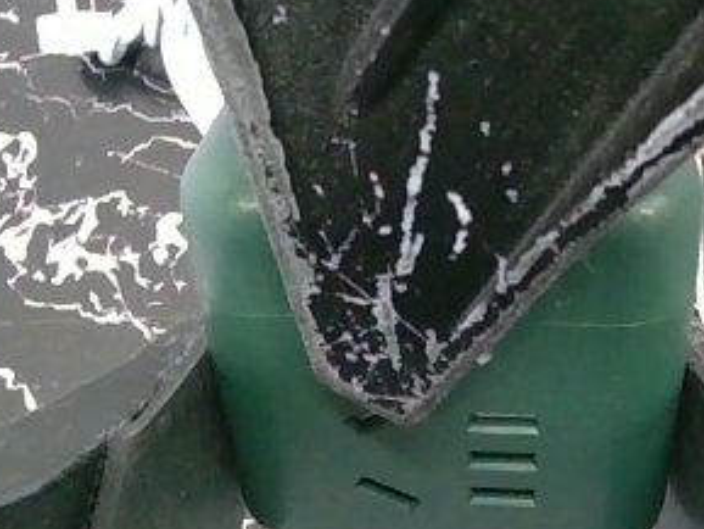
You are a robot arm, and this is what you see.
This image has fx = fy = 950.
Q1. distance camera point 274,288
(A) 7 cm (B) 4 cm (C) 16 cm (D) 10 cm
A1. D

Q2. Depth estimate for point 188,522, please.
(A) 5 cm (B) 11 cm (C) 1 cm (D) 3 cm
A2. B

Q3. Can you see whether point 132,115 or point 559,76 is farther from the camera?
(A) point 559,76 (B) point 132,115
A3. B

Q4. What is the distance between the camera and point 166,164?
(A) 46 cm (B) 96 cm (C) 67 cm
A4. A

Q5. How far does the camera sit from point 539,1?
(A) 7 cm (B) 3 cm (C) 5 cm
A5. A

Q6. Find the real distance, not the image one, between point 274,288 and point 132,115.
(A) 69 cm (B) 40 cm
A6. B

